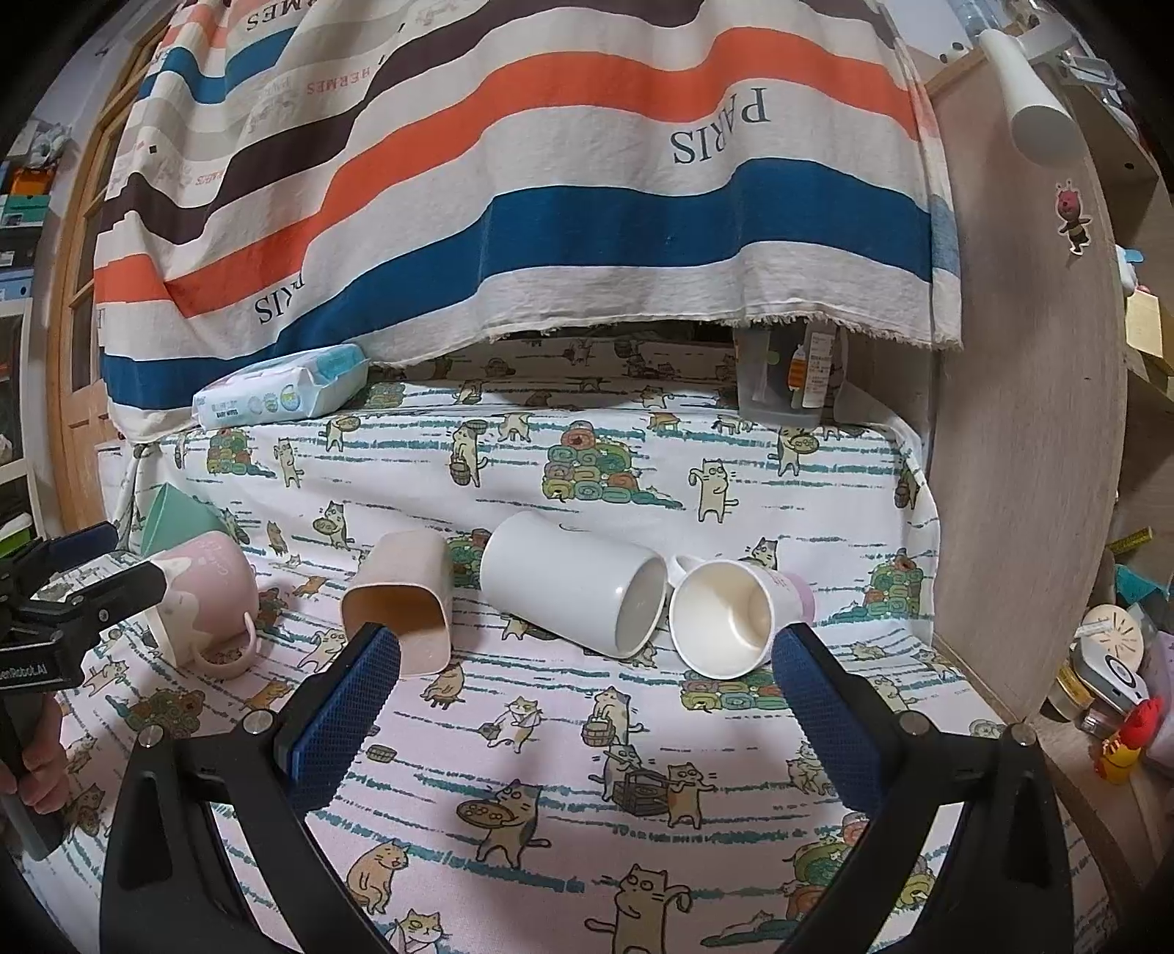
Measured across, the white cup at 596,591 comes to 7 centimetres.
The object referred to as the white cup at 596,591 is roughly 13 centimetres long.
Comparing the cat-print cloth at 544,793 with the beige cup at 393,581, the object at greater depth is the beige cup.
